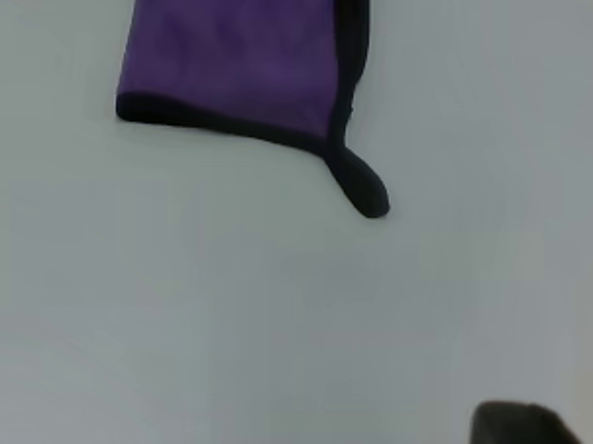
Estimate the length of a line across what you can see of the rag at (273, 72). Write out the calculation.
Physical span ≈ 11.2 cm
Opposite edges: (126, 46), (356, 87)
Span in pixels = √((356 − 126)² + (87 − 46)²) = 234 px
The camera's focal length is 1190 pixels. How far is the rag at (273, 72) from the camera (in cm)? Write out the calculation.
Depth = focal length × physical span ÷ span in pixels = 1190 × 11.2 ÷ 234 = 57.0 cm
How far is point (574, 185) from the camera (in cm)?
55.4
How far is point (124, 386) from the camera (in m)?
0.494
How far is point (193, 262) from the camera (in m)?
0.527
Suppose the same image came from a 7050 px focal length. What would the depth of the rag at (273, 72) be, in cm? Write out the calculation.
Depth = focal length × physical span ÷ span in pixels = 7050 × 11.2 ÷ 234 = 337.4 cm
